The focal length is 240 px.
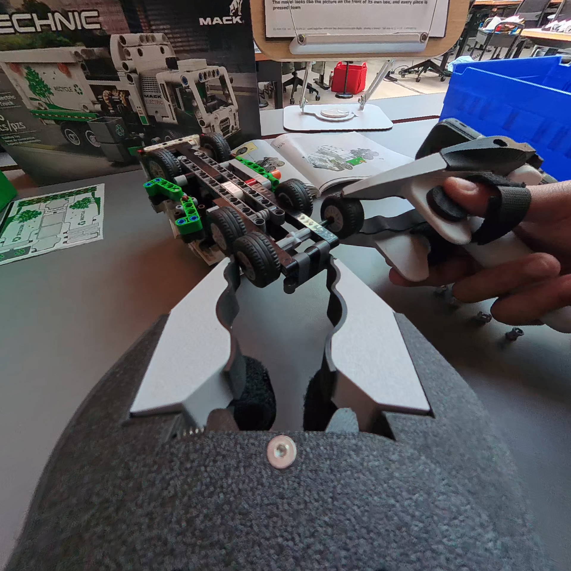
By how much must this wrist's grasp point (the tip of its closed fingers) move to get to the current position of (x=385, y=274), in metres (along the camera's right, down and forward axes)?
(0.099, 0.003, 0.086)

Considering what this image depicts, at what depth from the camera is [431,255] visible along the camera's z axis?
189 mm

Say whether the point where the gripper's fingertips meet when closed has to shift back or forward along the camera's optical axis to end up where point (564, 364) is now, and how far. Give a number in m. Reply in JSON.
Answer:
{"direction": "forward", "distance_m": 0.025}

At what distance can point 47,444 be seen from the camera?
15.1 centimetres

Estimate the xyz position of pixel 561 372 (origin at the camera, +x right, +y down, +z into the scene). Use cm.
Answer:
(20.1, 6.3, 17.4)

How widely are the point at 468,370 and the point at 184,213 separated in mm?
237

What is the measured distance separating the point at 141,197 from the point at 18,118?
0.535ft

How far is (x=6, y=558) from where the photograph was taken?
12.1 centimetres

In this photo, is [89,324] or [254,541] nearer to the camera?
[254,541]

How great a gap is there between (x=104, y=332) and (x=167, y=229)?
13.9 cm

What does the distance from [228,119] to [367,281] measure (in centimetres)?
34.9

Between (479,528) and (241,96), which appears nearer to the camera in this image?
(479,528)

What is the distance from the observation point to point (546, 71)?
1.385ft

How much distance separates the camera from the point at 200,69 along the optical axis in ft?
1.085

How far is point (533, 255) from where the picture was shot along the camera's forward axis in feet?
0.471

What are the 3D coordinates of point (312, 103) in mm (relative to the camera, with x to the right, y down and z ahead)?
(347, -2377, 3121)

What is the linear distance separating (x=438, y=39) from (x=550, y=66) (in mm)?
218

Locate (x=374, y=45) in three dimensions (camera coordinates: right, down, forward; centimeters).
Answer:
(13.9, -37.5, 37.4)

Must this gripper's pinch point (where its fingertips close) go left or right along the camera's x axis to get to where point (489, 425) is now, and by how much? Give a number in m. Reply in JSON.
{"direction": "right", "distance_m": 0.050}

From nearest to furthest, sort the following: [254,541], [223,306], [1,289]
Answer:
[254,541] → [223,306] → [1,289]

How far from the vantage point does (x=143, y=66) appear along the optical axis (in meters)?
0.309

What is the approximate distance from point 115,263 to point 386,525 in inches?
11.73

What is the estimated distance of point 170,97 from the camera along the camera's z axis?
1.116 ft

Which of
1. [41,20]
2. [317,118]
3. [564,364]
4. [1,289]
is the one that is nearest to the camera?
[564,364]

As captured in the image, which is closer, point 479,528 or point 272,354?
point 479,528

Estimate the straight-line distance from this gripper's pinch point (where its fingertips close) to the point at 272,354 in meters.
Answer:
0.077

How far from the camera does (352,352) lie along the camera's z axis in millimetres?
77
